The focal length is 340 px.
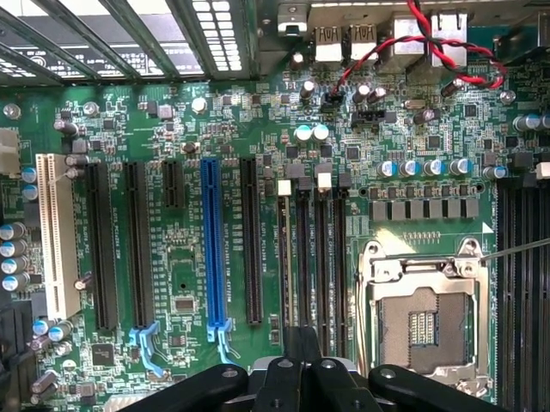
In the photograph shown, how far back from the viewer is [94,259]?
0.586 feet

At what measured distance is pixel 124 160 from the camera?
0.605 ft

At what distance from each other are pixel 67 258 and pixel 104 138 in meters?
0.067

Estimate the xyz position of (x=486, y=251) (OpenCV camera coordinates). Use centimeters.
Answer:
(12.2, 2.4, 19.2)

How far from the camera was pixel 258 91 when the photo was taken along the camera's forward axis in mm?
184

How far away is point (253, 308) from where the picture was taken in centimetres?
18.6

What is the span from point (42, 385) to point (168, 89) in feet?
0.575

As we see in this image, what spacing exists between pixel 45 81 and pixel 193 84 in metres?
0.077

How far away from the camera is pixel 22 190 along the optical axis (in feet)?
0.582

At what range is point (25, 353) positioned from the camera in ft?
0.585

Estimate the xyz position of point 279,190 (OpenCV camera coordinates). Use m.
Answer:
(0.003, -0.010, 0.169)

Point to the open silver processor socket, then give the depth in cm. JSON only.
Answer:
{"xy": [420, 318], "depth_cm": 19.2}

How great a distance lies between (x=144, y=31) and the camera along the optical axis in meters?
0.128

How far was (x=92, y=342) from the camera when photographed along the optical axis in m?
0.190
